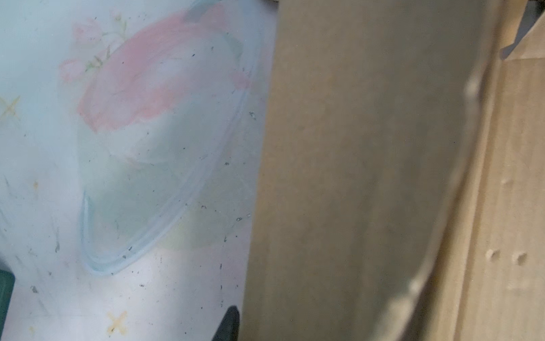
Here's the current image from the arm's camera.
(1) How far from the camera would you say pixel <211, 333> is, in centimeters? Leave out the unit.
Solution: 19.7
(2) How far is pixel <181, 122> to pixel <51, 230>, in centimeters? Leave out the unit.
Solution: 15.8
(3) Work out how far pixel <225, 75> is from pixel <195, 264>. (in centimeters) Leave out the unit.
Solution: 16.6
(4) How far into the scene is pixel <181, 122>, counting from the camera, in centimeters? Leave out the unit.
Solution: 21.6
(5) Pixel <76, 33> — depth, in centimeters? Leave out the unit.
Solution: 22.6
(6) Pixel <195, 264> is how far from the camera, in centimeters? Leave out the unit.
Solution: 20.3
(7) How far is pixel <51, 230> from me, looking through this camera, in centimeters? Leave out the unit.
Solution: 20.9
